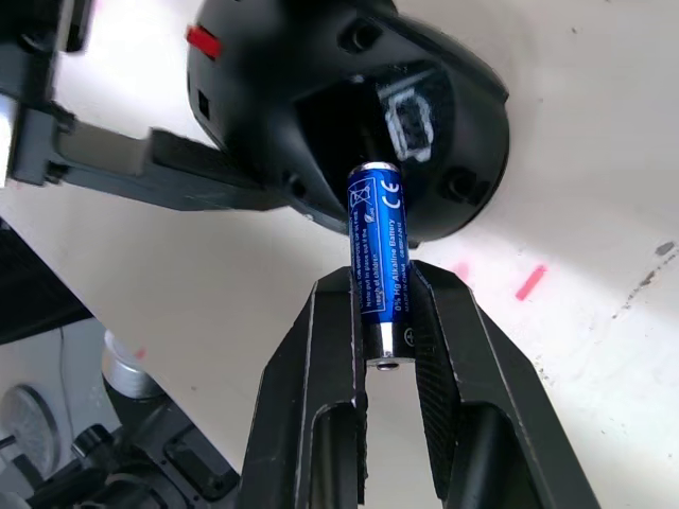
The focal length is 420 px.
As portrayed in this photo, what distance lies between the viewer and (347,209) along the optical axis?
0.11m

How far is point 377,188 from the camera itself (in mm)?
100

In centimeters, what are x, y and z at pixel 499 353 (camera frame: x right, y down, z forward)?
(2.6, 1.6, 6.6)

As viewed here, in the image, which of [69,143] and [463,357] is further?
[69,143]

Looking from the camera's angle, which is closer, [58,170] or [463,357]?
[463,357]

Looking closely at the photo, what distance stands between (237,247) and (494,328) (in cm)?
11.1

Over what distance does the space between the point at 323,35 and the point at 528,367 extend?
0.08 meters

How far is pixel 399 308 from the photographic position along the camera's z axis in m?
0.09

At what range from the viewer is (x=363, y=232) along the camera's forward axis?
9.7 centimetres

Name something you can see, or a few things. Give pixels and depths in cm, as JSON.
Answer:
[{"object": "blue battery", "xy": [378, 248], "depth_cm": 9.4}]

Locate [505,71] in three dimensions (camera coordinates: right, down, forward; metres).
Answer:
(0.044, -0.048, 0.108)

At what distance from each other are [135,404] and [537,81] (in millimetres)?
371

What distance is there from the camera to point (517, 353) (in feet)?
0.22

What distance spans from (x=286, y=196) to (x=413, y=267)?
4.5cm

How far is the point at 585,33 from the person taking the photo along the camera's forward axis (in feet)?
0.32

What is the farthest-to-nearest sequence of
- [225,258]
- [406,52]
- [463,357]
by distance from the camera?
1. [225,258]
2. [406,52]
3. [463,357]

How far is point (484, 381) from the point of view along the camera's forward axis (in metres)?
0.06

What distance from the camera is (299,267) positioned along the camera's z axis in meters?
0.15
